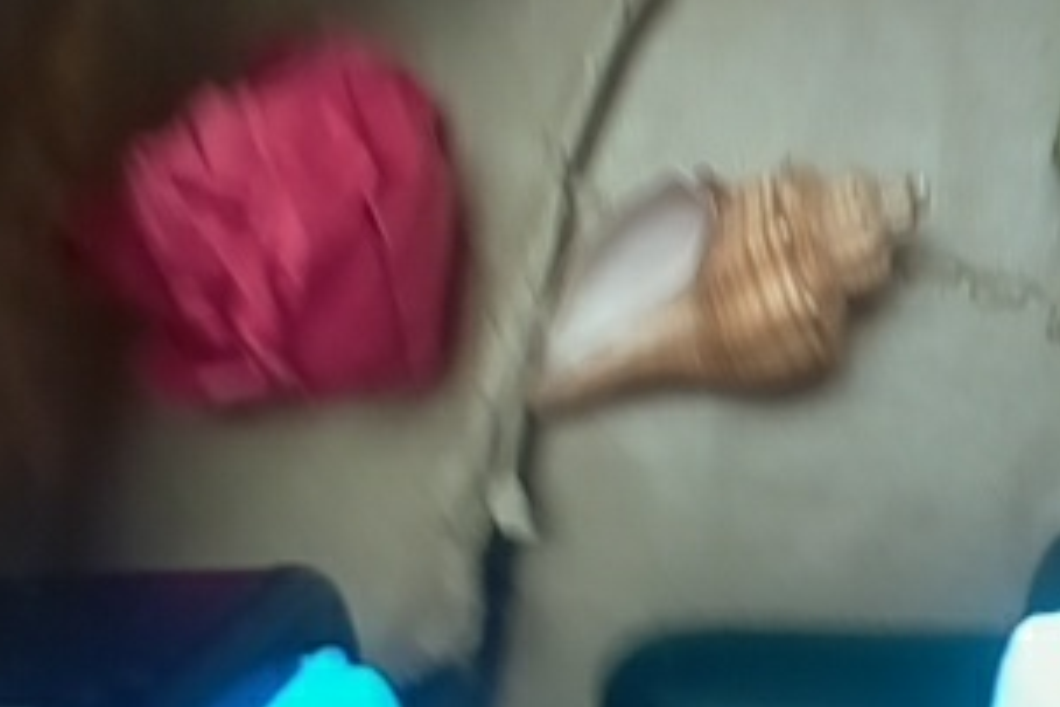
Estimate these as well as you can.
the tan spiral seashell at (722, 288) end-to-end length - 5.0 cm.
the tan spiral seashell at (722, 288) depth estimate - 16.2 cm.
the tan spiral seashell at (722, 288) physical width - 2.9 cm.
